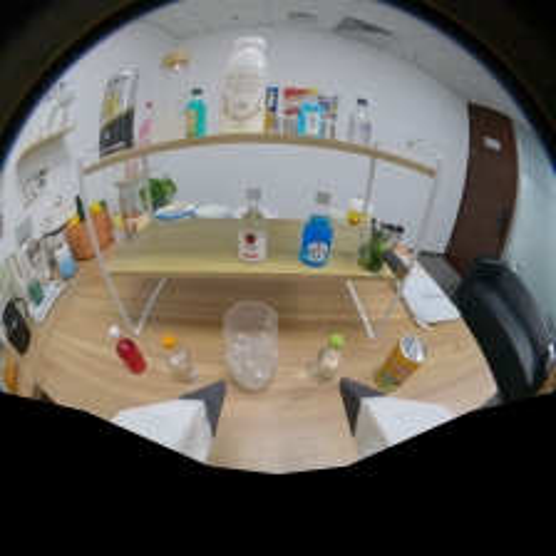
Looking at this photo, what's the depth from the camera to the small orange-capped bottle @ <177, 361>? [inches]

About 10.3 inches.

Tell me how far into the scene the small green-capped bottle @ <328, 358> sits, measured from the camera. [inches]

About 11.0 inches.

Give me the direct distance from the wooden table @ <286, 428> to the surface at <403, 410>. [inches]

About 9.5 inches.

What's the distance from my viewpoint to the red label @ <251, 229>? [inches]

About 10.3 inches.

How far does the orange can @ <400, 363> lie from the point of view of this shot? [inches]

About 10.2 inches.

